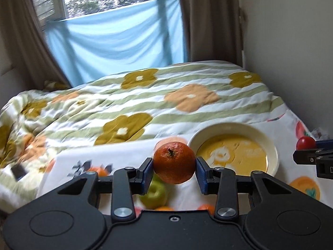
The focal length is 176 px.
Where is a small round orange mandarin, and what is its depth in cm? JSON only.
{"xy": [174, 162], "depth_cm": 13.7}
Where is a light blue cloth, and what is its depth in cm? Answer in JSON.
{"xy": [116, 35], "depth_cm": 140.8}
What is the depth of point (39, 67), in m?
1.307
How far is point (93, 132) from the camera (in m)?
0.830
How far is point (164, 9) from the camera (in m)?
1.342
